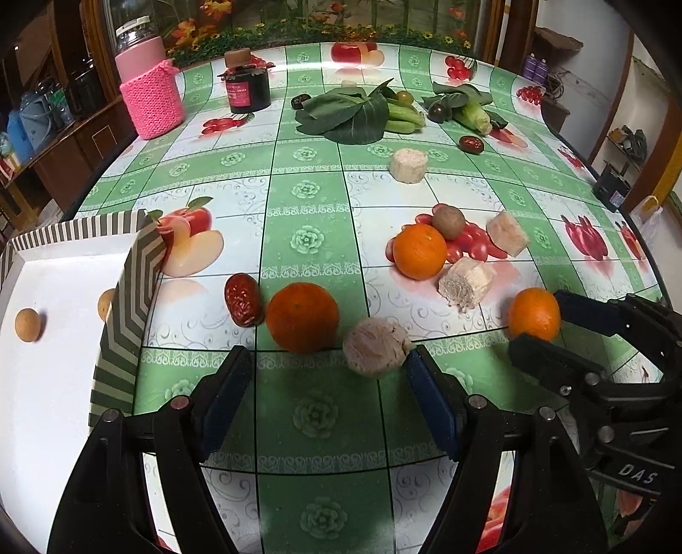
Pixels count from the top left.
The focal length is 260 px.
A vertical line sweeps across the photo from right to left. Which does it reach last, the pink knitted jar or the small orange at (420, 249)?
Answer: the pink knitted jar
Scanning the image like a line of English text, which would you come to first, the red date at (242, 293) or the small orange at (420, 249)?
Answer: the red date
In standard image pixel coordinates, would the check x(the round brown fruit at (448, 222)) < x(the red date) pass?
Answer: no
If a ripple spread out evenly in all directions from the camera, which object would it pass first, the small orange at (420, 249) or the pink knitted jar?
Answer: the small orange
If the camera's view of one object were obstructed by the other after lining them up, which would be getting obstructed, the red date or the pink knitted jar?
Answer: the pink knitted jar
